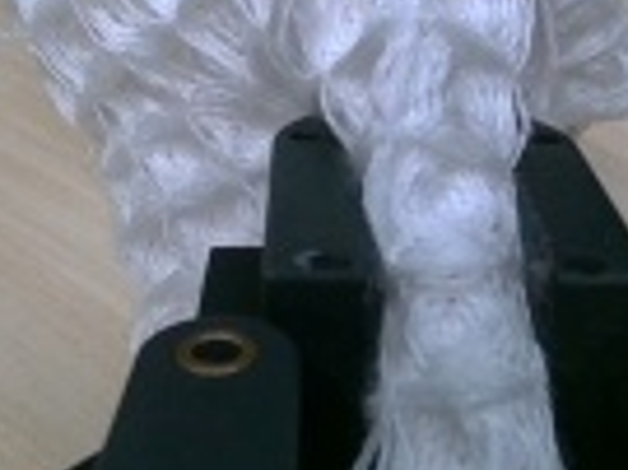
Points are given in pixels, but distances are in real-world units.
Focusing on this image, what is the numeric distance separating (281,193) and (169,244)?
0.062 metres

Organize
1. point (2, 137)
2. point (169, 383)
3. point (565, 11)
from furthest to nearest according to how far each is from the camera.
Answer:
point (2, 137) → point (565, 11) → point (169, 383)

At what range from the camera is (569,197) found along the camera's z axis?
90 millimetres

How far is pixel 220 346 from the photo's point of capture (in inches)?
2.96

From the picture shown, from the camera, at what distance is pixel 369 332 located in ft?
0.273

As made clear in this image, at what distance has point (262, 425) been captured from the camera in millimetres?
66

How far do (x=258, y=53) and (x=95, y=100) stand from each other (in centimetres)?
3.7

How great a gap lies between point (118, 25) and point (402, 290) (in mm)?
65

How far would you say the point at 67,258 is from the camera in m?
0.189

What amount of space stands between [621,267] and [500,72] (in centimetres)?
2.5

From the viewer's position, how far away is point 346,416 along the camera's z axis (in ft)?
0.276

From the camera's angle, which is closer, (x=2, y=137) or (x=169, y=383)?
(x=169, y=383)

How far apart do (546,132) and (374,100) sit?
0.90 inches

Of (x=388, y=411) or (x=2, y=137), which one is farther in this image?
(x=2, y=137)

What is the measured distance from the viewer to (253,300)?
87 millimetres

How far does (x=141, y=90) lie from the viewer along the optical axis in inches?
5.45

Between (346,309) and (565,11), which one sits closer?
(346,309)

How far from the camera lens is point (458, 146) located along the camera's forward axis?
0.092 meters

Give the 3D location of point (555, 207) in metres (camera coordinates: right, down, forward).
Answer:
(0.021, -0.003, 0.089)

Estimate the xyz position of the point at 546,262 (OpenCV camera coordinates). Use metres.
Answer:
(0.019, 0.002, 0.083)

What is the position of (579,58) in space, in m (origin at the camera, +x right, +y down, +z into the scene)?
(0.039, -0.026, 0.146)

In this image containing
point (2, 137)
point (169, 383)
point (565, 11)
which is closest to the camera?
point (169, 383)
